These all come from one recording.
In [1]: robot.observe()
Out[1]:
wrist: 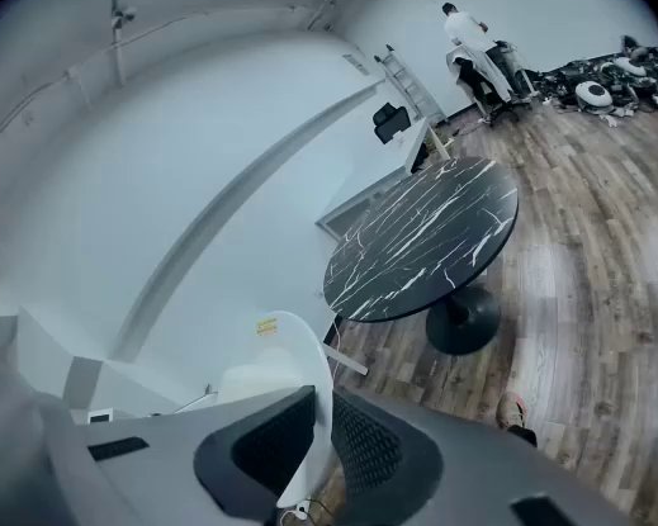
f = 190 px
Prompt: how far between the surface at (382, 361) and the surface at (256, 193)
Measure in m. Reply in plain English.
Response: The real-world distance between the surface at (382, 361) and the surface at (256, 193) is approximately 1.60 metres.

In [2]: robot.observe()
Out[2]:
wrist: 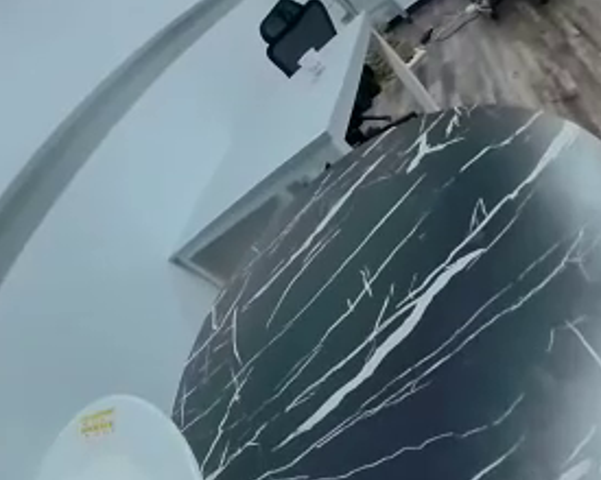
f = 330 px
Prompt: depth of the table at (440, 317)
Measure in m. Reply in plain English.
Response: The depth of the table at (440, 317) is 0.33 metres.

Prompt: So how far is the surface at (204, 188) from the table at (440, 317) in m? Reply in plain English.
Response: From the surface at (204, 188) to the table at (440, 317) it is 1.54 metres.

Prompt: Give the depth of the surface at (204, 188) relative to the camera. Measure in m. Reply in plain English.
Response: The scene depth at the surface at (204, 188) is 1.70 metres.

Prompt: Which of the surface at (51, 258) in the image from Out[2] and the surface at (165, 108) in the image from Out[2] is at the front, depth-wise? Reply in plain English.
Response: Comparing how far the surface at (51, 258) in the image from Out[2] and the surface at (165, 108) in the image from Out[2] are from the camera, the nearer is the surface at (51, 258) in the image from Out[2].

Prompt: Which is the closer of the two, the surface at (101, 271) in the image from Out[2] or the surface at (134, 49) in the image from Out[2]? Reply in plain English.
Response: When the surface at (101, 271) in the image from Out[2] and the surface at (134, 49) in the image from Out[2] are compared by distance to the camera, the closer is the surface at (101, 271) in the image from Out[2].

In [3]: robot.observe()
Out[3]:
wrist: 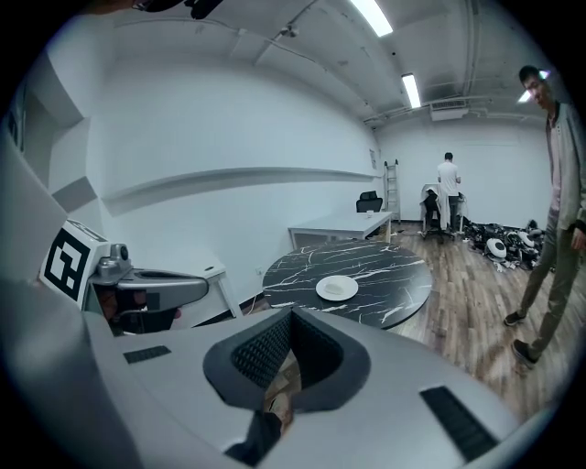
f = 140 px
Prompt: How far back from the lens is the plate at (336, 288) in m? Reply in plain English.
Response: Looking through the camera, the plate at (336, 288) is about 0.48 metres away.

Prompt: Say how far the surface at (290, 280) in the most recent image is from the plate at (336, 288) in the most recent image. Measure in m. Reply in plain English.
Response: A straight line from the surface at (290, 280) in the most recent image to the plate at (336, 288) in the most recent image would be 0.21 metres long.

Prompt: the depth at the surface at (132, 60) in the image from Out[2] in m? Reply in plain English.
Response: Seen from the camera, the surface at (132, 60) in the image from Out[2] lies at a depth of 1.64 metres.

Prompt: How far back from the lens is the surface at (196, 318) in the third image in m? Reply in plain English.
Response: From where the picture was taken, the surface at (196, 318) in the third image is about 1.11 metres away.

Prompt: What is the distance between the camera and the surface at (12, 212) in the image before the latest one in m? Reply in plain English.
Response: The range from the camera to the surface at (12, 212) in the image before the latest one is 1.06 metres.

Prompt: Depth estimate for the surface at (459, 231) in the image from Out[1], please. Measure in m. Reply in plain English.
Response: The surface at (459, 231) in the image from Out[1] sits 0.43 metres from the camera.

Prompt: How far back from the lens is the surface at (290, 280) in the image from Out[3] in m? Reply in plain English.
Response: The surface at (290, 280) in the image from Out[3] sits 0.60 metres from the camera.

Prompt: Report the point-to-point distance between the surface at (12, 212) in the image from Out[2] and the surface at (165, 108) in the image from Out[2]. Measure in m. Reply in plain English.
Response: The straight-line distance between the surface at (12, 212) in the image from Out[2] and the surface at (165, 108) in the image from Out[2] is 1.00 metres.

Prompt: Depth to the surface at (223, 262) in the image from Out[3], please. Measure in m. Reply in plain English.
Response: From where the picture was taken, the surface at (223, 262) in the image from Out[3] is about 1.29 metres away.

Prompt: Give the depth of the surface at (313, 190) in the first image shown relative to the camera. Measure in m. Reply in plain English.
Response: The distance from the camera to the surface at (313, 190) in the first image shown is 1.80 metres.

